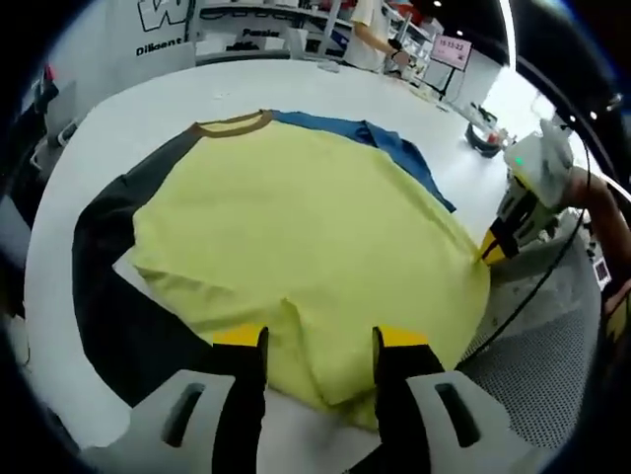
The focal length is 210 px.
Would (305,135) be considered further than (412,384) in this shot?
Yes

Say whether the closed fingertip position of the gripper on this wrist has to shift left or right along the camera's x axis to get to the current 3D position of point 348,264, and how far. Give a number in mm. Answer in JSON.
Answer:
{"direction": "right", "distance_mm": 27}

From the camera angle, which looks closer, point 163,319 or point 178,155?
point 163,319

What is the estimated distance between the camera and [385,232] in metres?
0.210

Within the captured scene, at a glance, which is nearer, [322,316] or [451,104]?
[322,316]

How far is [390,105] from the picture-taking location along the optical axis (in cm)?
56.7

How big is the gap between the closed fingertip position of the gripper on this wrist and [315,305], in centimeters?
2.6

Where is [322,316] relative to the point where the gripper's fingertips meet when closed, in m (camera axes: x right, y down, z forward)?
(0.005, 0.009, 0.022)

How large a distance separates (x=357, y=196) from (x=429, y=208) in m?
0.106

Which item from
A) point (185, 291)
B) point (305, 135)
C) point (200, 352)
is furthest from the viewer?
point (305, 135)

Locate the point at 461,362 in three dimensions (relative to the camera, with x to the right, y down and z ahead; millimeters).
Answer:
(137, 122, 139)

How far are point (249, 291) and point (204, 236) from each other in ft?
0.209

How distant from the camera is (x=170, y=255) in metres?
0.139

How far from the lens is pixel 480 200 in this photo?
333 millimetres

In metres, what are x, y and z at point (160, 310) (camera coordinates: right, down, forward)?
(-0.118, 0.055, 0.114)

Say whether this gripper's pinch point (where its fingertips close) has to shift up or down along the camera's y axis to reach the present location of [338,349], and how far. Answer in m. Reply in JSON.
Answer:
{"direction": "down", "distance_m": 0.030}

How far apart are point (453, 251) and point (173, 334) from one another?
0.967ft

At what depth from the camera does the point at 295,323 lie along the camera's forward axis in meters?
0.138

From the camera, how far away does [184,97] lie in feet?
1.107

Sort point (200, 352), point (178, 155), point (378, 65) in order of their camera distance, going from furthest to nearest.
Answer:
point (378, 65) > point (178, 155) > point (200, 352)

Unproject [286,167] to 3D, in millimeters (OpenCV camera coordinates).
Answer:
(-39, -81, 235)

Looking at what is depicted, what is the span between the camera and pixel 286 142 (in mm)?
268

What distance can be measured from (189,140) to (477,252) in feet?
1.413

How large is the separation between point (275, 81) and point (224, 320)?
62.1 centimetres

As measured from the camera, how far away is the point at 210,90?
14.80 inches

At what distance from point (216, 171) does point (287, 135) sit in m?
0.124

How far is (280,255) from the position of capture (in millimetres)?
168
